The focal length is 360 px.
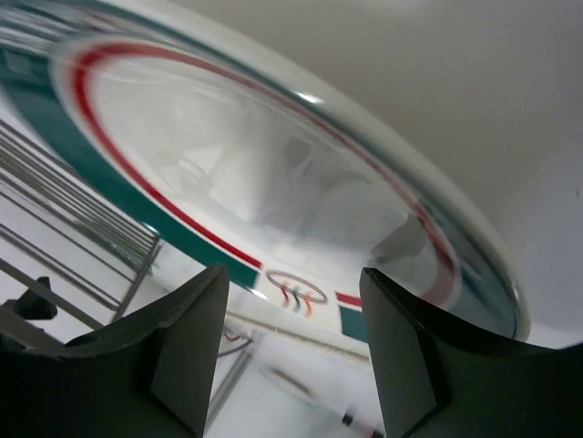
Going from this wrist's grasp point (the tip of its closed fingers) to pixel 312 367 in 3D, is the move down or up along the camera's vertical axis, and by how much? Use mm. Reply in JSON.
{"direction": "down", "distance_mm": 201}

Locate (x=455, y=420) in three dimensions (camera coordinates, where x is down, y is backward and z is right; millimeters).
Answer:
(35, -63, 28)

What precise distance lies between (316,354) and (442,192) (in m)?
0.364

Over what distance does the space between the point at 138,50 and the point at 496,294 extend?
143 mm

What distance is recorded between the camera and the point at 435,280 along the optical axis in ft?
0.452

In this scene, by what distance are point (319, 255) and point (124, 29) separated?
115 mm

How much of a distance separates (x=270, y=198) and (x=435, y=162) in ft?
0.238

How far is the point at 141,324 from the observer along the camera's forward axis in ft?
0.280

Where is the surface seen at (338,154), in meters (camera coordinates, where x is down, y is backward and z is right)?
(-0.020, -0.106, 0.012)

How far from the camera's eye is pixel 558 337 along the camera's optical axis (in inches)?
4.97

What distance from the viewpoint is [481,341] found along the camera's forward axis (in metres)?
0.072

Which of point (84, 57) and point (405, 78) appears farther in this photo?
point (84, 57)

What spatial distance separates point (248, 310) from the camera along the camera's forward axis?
478 millimetres

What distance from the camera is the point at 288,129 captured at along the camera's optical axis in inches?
4.24

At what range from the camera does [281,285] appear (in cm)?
22.7

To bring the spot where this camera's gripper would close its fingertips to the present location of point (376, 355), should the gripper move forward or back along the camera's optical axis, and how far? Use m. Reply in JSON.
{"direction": "back", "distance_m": 0.032}

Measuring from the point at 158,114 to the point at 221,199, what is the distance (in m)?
0.048

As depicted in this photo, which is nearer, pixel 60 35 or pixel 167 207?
pixel 60 35

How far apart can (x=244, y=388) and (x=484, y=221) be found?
42.07 inches

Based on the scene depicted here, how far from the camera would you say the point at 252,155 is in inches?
5.05

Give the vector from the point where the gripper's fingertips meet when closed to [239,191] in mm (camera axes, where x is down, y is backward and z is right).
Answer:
(-35, -5, -23)

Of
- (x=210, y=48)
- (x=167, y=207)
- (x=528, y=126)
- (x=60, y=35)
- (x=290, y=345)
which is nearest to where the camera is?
(x=528, y=126)

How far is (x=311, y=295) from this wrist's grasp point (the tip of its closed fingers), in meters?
0.076

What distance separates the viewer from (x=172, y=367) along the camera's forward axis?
0.276 feet

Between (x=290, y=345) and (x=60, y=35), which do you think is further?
(x=290, y=345)

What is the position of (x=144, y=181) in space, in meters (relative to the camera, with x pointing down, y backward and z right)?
(-0.022, -0.187, -0.081)

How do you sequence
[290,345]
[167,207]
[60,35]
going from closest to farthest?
1. [60,35]
2. [167,207]
3. [290,345]
